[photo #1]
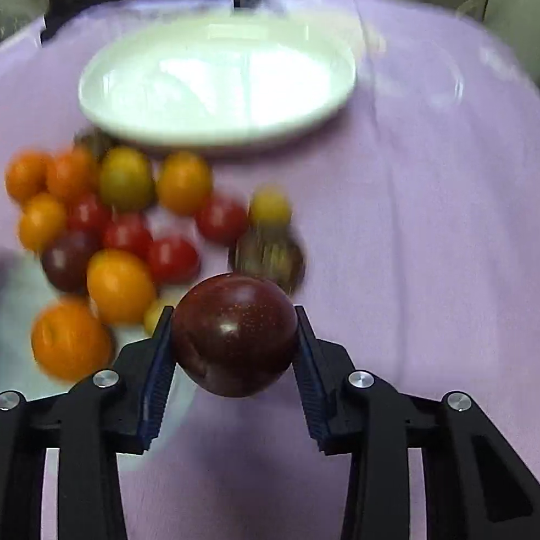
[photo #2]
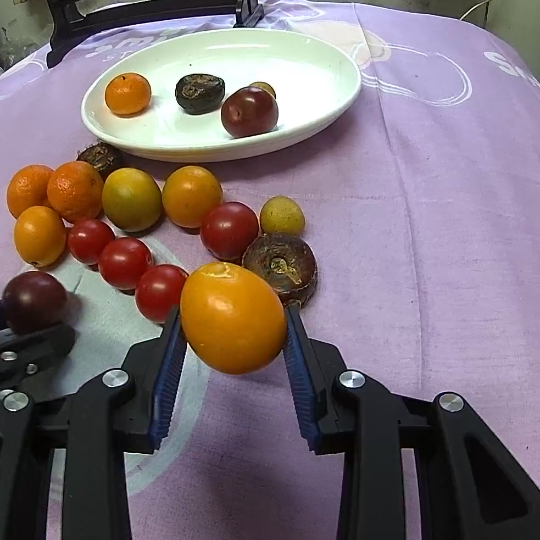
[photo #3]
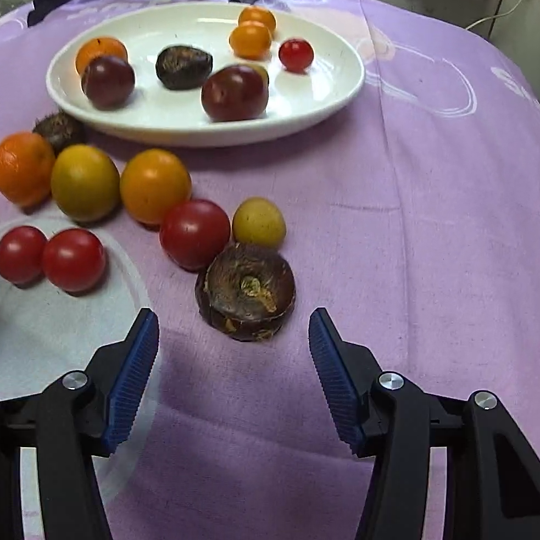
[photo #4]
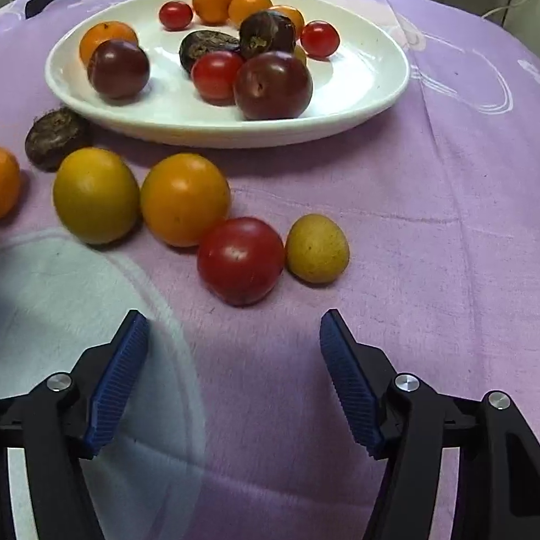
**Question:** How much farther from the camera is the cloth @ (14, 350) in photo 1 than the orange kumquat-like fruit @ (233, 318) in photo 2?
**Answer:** 7 cm.

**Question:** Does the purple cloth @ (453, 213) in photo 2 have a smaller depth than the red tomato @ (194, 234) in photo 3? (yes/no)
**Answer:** No.

